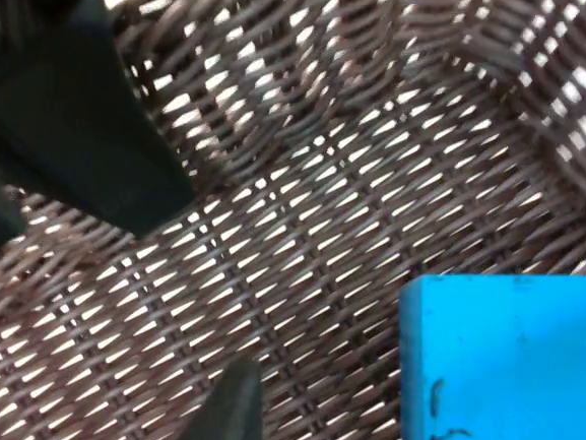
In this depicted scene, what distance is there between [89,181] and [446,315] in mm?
100

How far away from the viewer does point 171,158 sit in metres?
0.181

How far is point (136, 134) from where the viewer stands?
6.58 inches

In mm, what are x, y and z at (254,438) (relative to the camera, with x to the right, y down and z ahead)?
(-6, 33, 93)

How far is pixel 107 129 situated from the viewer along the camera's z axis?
161mm

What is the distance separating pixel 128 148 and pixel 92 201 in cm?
2.0

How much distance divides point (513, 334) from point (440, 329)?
17mm

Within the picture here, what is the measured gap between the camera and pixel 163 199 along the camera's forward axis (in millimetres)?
191

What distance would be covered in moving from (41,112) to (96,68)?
0.055ft

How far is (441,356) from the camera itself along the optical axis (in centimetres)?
14.5

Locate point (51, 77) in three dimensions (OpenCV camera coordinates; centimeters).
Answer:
(-5.5, -3.3, 14.3)

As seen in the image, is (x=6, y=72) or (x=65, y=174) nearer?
(x=6, y=72)

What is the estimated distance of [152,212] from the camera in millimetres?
192

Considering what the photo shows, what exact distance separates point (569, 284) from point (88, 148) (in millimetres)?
123

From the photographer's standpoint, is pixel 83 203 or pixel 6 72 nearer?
pixel 6 72

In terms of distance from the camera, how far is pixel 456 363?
5.67 inches

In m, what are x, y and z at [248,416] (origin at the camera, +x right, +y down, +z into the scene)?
(-0.007, 0.029, 0.091)

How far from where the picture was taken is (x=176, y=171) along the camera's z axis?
186 millimetres

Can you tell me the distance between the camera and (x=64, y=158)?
15.9 cm

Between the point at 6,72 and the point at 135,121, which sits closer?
the point at 6,72
